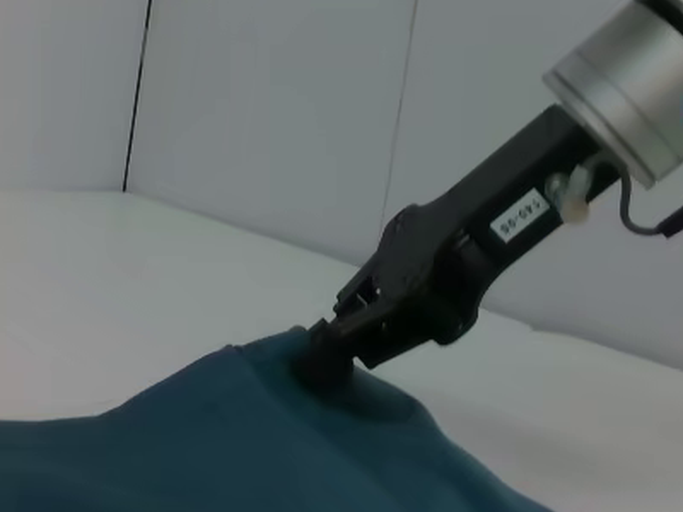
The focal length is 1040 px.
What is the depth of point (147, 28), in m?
1.298
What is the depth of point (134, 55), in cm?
129.3
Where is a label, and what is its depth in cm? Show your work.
Location: (533, 203)
Endpoints: (497, 234), (542, 197)
Span in pixels = sqrt((542 - 497)^2 + (234 - 197)^2) = 58 px
True span ≈ 2.7 cm
Distance = focal length * true span / span in pixels = 1040 * 2.7 / 58 = 48.4 cm
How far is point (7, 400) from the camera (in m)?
0.540
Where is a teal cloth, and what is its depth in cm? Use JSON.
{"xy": [77, 468], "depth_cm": 44.5}
